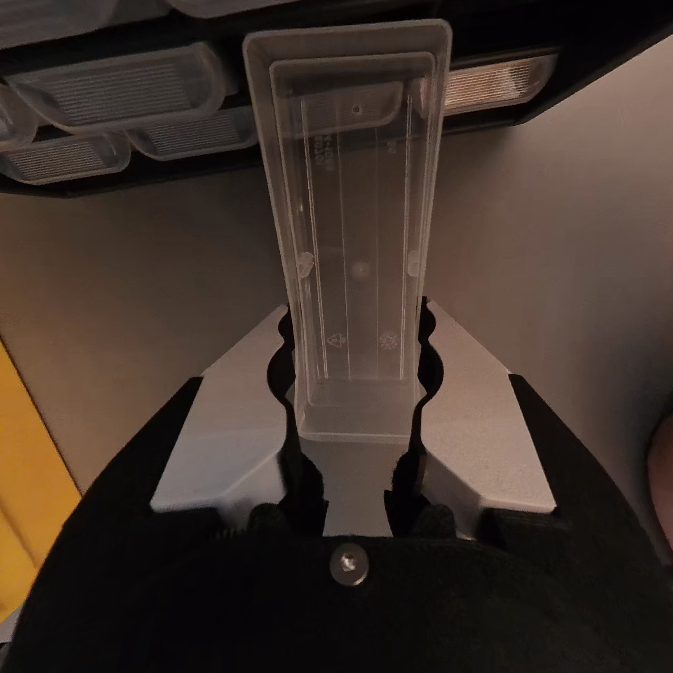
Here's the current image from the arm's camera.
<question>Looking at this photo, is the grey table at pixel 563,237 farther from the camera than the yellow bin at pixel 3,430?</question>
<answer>no</answer>
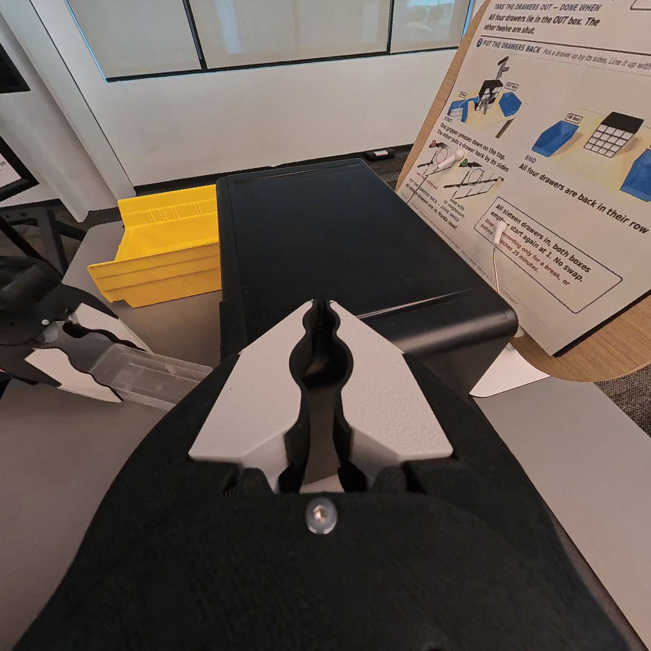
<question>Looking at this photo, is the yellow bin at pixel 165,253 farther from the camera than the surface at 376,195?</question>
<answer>yes</answer>
